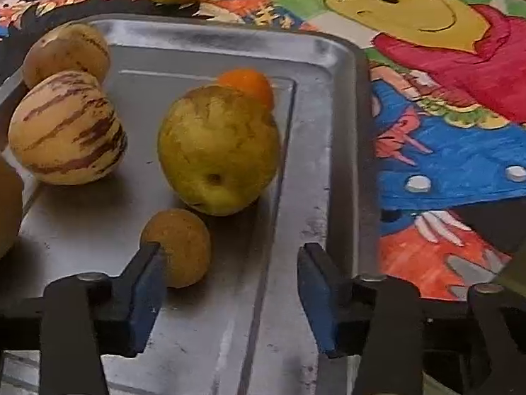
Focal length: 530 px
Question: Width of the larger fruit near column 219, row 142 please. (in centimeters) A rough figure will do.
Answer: Roughly 5 centimeters.

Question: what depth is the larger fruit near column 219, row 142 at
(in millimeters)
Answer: That's 197 millimeters.

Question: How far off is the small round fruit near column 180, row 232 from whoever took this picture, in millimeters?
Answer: About 189 millimeters.

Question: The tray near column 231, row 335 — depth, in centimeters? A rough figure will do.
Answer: Around 18 centimeters.

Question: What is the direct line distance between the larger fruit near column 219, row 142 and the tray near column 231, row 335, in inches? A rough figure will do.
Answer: Around 3 inches, point to point.

